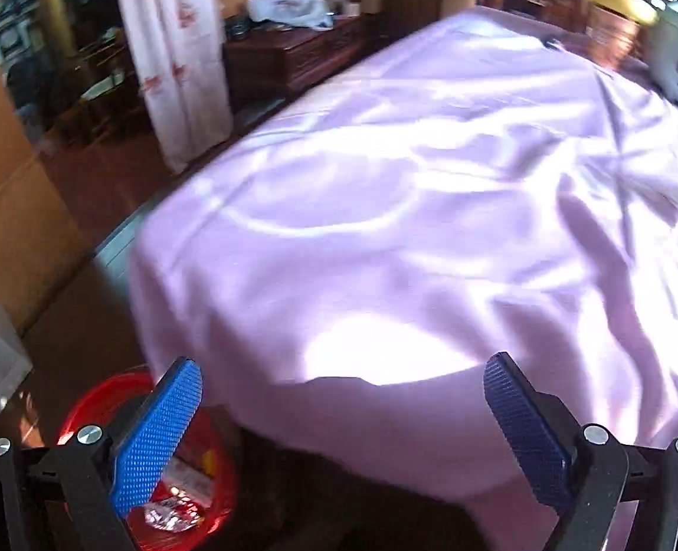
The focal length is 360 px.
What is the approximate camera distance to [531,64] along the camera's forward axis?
39.8cm

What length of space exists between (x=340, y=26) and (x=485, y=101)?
176.4cm

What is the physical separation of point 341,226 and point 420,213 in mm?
51

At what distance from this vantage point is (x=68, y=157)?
208.6 centimetres

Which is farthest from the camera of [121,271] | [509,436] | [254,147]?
[121,271]

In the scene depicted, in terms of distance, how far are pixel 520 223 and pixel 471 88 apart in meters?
0.197

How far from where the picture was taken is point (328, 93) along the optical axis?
11.71 inches

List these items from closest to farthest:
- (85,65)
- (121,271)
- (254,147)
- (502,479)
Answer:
(502,479) → (254,147) → (121,271) → (85,65)

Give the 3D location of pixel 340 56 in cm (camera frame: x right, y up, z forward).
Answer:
(0.7, 120.7, 175.2)

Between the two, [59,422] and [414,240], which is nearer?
[414,240]

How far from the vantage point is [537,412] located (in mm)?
76

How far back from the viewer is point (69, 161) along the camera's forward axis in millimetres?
2042

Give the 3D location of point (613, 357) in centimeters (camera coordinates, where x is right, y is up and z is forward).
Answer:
(13.4, -4.3, 13.8)

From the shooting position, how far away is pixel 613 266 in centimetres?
17.7

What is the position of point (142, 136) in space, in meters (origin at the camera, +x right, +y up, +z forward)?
(-1.361, 0.939, 2.107)

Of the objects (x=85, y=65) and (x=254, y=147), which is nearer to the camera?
(x=254, y=147)

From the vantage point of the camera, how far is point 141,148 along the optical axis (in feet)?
6.544

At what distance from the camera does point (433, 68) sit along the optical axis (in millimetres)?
348

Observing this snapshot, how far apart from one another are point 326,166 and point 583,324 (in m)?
0.183

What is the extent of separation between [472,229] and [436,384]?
104 millimetres

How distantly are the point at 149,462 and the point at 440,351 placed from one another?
0.380 feet

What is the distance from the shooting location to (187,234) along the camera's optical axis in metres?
0.193
